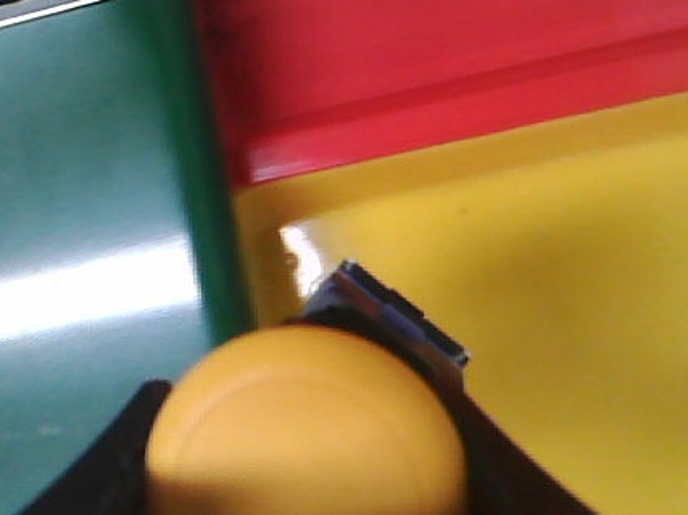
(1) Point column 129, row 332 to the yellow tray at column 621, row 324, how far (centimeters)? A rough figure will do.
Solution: 16
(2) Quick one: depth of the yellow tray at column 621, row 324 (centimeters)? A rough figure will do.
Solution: 28
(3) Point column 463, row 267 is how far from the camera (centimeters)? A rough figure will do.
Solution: 28
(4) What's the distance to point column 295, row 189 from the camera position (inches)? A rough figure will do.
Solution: 10
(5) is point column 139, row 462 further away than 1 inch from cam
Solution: yes
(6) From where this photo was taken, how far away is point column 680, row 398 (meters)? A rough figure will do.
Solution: 0.28
